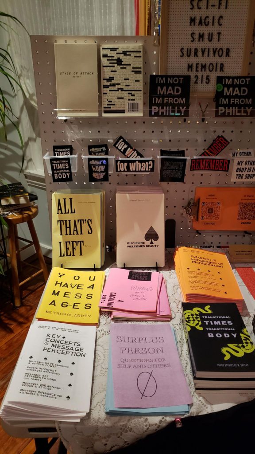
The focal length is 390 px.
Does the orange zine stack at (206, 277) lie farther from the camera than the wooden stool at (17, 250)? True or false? False
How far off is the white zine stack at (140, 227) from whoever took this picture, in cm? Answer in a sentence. The camera sees the white zine stack at (140, 227) at a depth of 111.4 cm.
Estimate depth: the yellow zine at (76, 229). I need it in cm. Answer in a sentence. In camera coordinates, the yellow zine at (76, 229) has a depth of 111.6 cm.
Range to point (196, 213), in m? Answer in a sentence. The range from the camera to point (196, 213) is 1.170 m.
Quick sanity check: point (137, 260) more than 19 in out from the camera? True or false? True
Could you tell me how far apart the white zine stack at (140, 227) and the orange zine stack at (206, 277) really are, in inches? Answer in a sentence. A string stretched from the white zine stack at (140, 227) to the orange zine stack at (206, 277) would measure 9.1 in.
